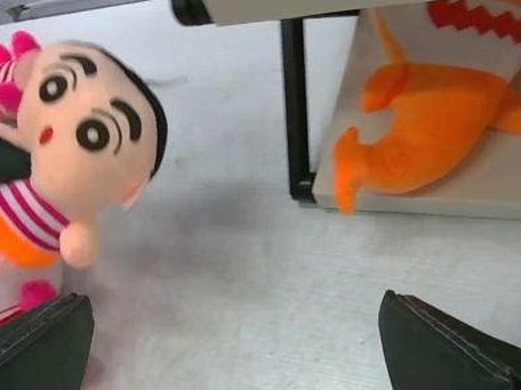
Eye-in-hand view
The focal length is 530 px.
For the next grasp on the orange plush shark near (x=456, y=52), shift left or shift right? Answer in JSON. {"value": "right"}
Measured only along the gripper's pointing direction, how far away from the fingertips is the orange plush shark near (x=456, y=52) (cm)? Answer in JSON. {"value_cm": 23.9}
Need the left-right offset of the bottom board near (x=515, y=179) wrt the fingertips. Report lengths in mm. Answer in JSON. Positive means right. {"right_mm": 199}
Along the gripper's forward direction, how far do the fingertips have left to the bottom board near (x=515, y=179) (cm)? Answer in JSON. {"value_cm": 18.3}
